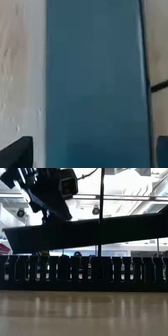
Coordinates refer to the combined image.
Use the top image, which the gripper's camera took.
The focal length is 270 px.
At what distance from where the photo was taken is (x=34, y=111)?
0.208 metres

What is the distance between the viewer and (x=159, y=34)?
293 millimetres

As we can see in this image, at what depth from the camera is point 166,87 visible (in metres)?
0.271

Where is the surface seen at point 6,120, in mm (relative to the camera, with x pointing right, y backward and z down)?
(-58, -197, 27)

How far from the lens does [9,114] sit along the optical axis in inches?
7.86

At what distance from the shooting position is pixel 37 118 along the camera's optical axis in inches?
8.14

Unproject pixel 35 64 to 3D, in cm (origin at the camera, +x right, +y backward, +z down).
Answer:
(-4.1, -22.3, -1.6)

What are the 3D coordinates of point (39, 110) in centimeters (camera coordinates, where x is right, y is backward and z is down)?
(-3.5, -21.0, 2.1)

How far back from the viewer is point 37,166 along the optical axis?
0.637ft

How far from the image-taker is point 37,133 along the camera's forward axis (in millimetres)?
203

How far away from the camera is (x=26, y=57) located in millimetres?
222

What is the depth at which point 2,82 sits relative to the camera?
0.206 metres
